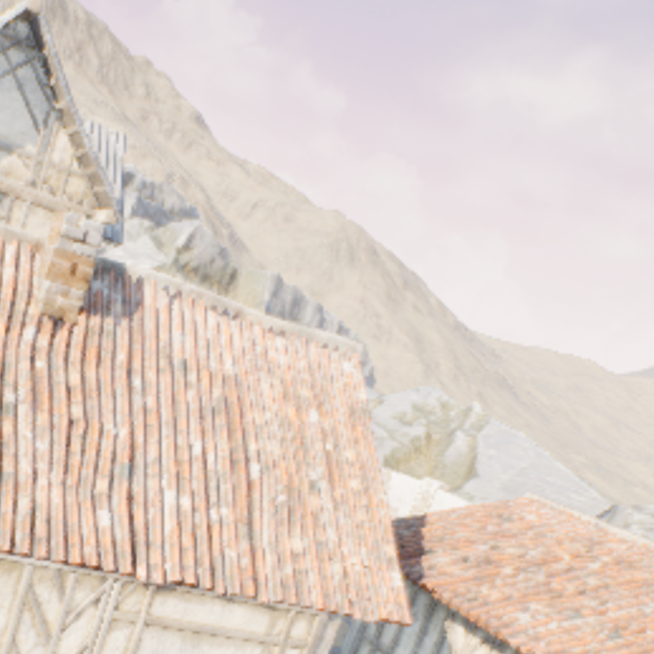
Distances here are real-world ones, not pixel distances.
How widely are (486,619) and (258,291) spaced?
47.1 metres

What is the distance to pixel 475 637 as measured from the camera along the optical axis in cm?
1205

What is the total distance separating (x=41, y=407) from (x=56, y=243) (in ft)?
6.53

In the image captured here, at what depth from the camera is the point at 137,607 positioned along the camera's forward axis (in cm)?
803

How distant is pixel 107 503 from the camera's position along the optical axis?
8.10 m

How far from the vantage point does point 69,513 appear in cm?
779

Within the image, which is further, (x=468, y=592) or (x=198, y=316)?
(x=468, y=592)

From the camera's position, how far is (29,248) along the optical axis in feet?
31.8

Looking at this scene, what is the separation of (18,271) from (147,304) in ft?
5.68

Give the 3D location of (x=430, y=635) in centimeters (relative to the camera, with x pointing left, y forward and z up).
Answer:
(-159, 1273, -486)

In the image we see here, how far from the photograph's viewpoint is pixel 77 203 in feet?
51.1

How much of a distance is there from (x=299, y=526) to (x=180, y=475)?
5.29 feet

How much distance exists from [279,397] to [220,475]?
1.74m

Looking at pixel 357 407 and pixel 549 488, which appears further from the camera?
pixel 549 488

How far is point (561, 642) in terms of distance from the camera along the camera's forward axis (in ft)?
34.6

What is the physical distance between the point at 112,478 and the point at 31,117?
9.10 metres

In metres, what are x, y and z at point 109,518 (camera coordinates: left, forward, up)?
(2.25, 8.01, -1.99)

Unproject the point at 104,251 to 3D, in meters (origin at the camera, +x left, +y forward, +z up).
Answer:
(16.19, 58.24, 5.42)

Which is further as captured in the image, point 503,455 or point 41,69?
point 503,455

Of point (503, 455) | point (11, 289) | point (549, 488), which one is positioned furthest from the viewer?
point (503, 455)

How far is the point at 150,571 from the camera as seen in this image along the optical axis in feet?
26.3

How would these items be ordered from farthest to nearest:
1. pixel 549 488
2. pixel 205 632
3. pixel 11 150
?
pixel 549 488 > pixel 11 150 > pixel 205 632

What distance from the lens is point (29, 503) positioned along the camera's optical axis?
752cm
